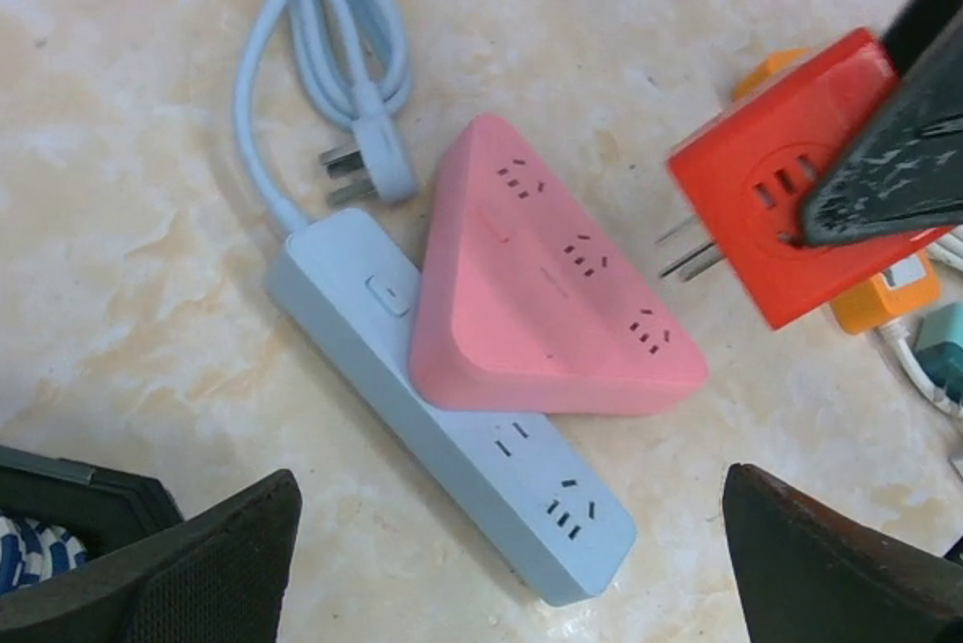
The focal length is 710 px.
(1) What horizontal direction in the frame should the red cube adapter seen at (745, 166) be shifted so that it lines up with the gripper?
Solution: left
(2) To put the pink triangular power strip seen at (549, 334) where the red cube adapter is, should it go right or left in the photo?
Solution: right
(3) Is the light blue power strip seen at (501, 459) at a distance of more than 15 cm from the gripper's fingertips, in a straight line?
Solution: No.
(4) In image coordinates, must the light blue power strip seen at (501, 459) move up or down to reach the pink triangular power strip seen at (549, 334)?
Solution: up
(5) In screen terms, is the red cube adapter up or down from the pink triangular power strip seen at (549, 334)?
Solution: up
